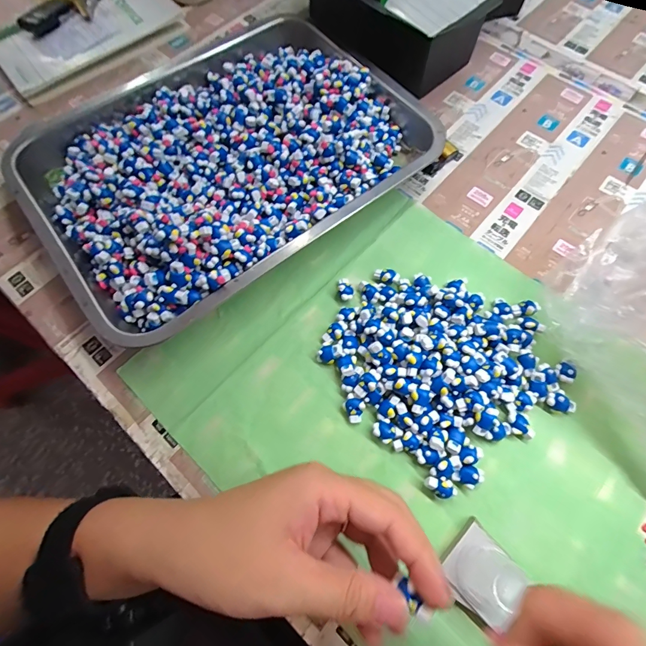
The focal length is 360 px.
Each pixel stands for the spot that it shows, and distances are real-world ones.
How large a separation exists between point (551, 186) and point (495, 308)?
16.2cm

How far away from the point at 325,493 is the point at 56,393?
4.171ft

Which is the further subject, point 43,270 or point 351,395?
point 43,270

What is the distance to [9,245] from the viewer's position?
0.356 metres

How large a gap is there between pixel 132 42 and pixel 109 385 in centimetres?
39.8

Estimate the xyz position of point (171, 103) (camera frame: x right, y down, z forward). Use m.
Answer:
(-0.141, -0.205, 0.337)

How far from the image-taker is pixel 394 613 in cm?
16.4

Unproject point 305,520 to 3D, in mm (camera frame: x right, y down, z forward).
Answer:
(-8, 92, 170)

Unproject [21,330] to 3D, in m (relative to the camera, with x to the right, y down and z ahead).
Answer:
(-0.692, 0.016, 0.849)

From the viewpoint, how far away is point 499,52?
42.9 cm

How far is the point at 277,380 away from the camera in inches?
11.62

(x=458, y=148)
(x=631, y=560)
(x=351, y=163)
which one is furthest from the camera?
(x=458, y=148)

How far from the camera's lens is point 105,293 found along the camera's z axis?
29.8 centimetres

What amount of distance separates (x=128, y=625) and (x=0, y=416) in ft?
4.204

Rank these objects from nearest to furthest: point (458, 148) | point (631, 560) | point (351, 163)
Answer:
point (631, 560)
point (351, 163)
point (458, 148)

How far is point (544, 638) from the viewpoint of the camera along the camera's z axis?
12.9 cm

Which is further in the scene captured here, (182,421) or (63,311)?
(63,311)

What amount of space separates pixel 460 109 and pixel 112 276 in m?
0.395

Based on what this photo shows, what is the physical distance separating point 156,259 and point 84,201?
10.1 cm

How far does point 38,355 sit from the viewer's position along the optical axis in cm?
104.4

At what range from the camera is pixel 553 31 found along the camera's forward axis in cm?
44.2

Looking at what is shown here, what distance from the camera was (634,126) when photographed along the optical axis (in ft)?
1.256
